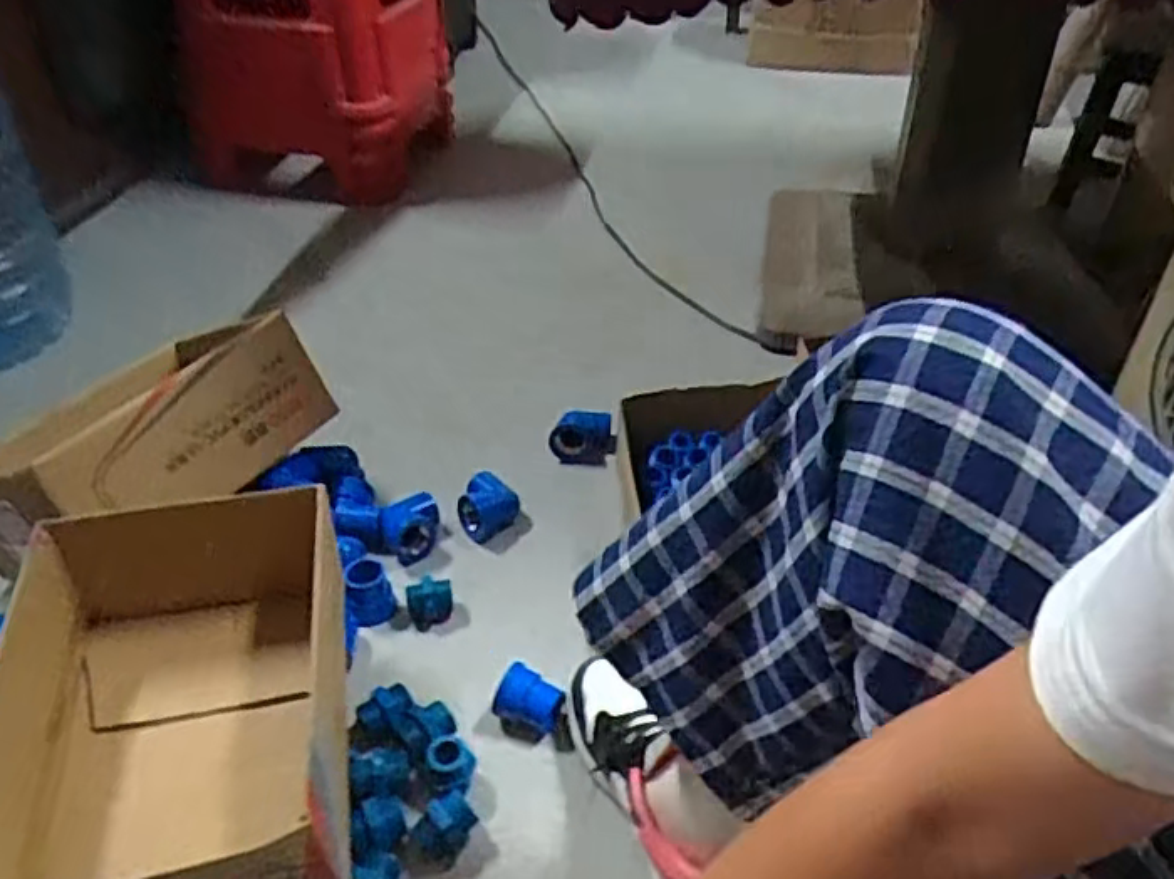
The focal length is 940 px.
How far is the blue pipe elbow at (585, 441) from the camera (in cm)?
108.2
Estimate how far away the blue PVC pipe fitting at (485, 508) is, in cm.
99.5
